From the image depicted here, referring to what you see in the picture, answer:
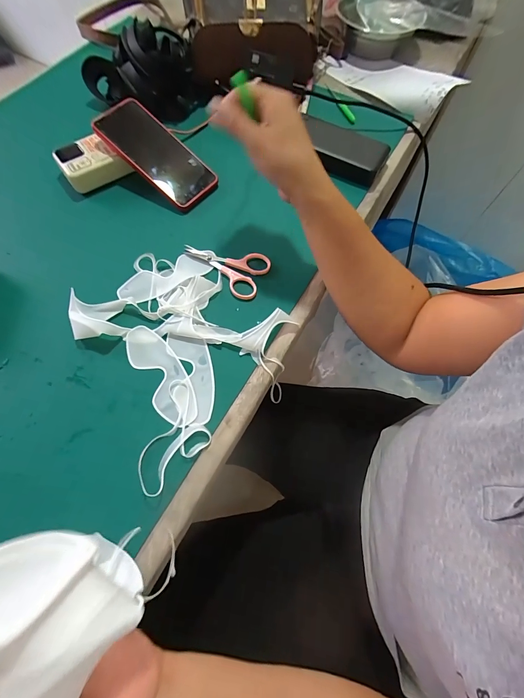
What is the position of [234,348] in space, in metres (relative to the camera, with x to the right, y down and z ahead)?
(-0.031, -0.001, 0.358)

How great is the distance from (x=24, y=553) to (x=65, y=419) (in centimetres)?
18.9

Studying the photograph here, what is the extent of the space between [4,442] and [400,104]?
74.8 cm

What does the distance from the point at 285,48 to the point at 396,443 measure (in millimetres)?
612

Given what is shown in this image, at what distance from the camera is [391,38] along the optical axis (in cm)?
58.7

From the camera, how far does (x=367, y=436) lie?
51.4 centimetres

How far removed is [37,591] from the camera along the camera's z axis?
0.478 ft

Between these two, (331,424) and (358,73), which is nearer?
(331,424)

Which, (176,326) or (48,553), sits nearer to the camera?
(48,553)

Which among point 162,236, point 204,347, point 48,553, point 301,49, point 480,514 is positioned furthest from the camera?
point 301,49

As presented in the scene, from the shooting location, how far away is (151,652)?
0.615 feet

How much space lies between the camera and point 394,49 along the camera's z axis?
0.620 metres

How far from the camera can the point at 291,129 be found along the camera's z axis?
0.951ft

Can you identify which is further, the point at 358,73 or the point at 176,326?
the point at 358,73

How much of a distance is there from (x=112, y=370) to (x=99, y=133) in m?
0.326

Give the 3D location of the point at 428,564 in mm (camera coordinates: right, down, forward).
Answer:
(117, 152, 223)

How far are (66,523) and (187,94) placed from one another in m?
0.623

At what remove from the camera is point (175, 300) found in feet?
1.222

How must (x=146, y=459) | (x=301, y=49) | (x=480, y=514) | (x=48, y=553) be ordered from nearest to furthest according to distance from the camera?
(x=48, y=553), (x=480, y=514), (x=146, y=459), (x=301, y=49)

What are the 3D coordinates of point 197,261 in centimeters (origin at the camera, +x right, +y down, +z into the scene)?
(-8.3, -11.2, 40.7)

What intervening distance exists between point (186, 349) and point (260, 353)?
8.4 cm

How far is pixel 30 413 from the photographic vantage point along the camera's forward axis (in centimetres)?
33.0

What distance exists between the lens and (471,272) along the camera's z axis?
1.002 metres
